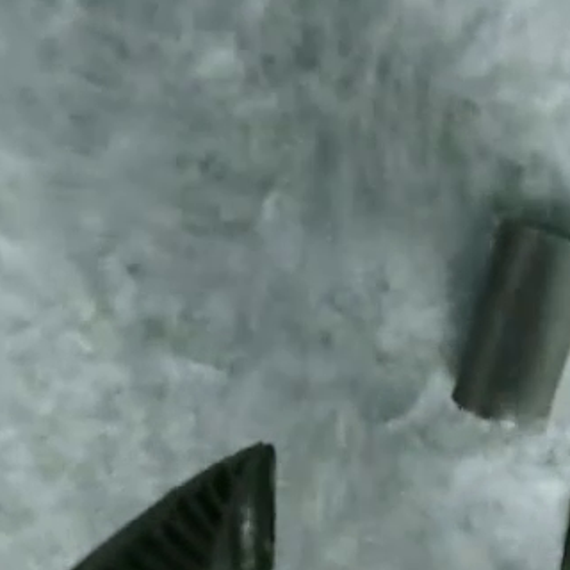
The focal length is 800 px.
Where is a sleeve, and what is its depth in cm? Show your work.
Position in the image: (526, 321)
Edge pixels: (496, 417), (553, 226)
Size in pixels = sqrt((553 - 496)^2 + (417 - 226)^2) = 199 px
Physical size ≈ 3.4 cm
Depth = focal length * physical size / size in pixels = 800 * 3.4 / 199 = 13.7 cm
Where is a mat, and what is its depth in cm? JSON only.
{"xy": [70, 214], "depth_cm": 15.1}
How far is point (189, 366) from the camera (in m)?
0.155
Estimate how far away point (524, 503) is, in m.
0.155
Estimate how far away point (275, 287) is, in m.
0.150
